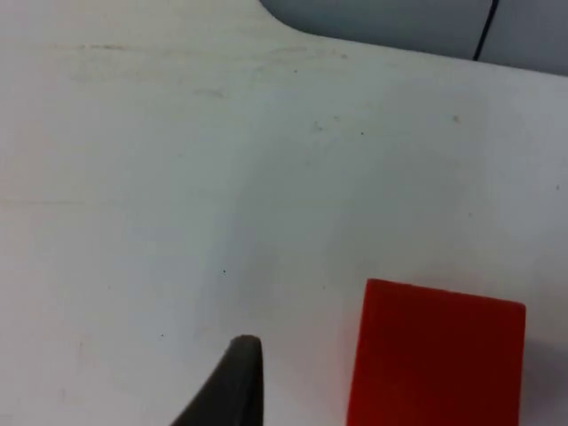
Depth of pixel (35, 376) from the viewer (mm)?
231
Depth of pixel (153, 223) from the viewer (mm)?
249
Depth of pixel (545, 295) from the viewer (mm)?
218
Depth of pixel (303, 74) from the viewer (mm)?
266
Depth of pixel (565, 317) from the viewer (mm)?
214
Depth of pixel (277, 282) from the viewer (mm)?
232
